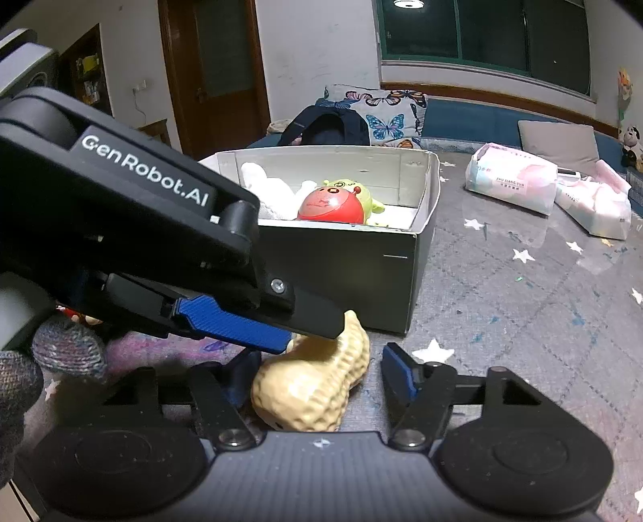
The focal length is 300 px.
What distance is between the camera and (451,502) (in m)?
0.036

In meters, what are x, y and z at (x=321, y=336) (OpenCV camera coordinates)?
(-0.001, 0.023, 0.119)

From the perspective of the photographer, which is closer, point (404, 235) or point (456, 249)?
point (404, 235)

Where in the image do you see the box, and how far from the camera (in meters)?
(354, 273), 0.161 meters

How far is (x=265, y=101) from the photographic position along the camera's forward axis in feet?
6.000

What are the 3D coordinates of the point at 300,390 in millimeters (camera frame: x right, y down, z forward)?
(-9, 44, 110)

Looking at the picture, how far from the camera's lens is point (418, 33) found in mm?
1712

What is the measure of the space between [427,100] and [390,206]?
1.619 metres

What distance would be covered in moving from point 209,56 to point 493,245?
8.604 feet

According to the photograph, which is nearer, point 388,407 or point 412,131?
point 388,407

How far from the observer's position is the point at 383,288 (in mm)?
161

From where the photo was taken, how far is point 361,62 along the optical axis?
5.076ft

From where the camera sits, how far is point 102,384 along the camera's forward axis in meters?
0.160

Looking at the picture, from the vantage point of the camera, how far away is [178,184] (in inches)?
2.35

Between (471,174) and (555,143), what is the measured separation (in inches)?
64.55

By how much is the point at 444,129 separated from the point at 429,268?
1.718 metres

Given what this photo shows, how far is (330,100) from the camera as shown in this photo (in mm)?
1522

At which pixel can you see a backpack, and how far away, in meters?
[326, 129], 1.226 meters

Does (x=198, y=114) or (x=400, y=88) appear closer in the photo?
(x=400, y=88)
